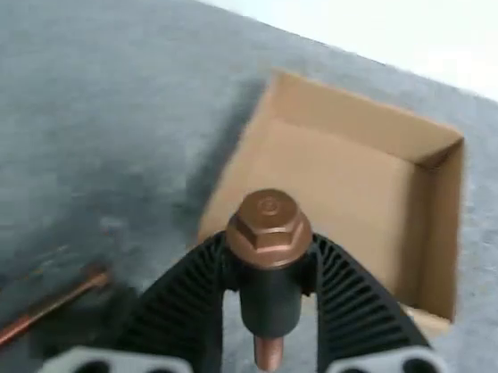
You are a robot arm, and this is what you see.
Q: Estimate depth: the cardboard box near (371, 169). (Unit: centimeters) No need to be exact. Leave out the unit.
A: 33
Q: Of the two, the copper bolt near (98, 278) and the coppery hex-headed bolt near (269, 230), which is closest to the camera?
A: coppery hex-headed bolt
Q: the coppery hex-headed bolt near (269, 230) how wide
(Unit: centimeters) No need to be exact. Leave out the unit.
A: 2
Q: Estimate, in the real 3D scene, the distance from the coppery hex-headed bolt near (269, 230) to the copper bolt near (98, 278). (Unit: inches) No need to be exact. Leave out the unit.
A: 8
